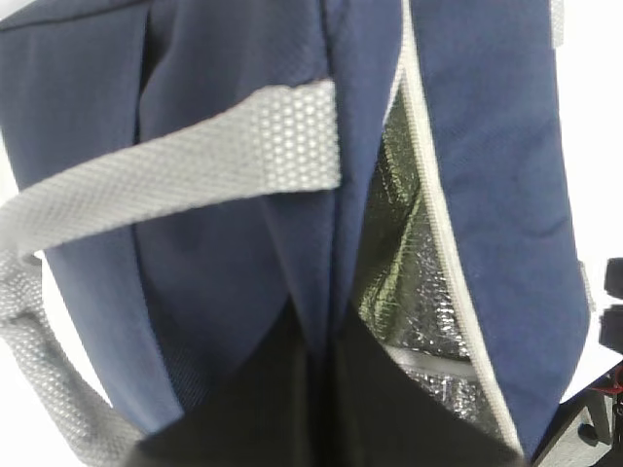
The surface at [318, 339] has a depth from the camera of 9.9 centimetres.
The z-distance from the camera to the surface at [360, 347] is 9.0 centimetres.
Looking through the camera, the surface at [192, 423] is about 6.3 centimetres away.
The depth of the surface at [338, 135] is 9.5 centimetres.
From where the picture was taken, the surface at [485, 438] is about 6.2 centimetres away.
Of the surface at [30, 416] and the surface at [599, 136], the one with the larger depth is the surface at [599, 136].
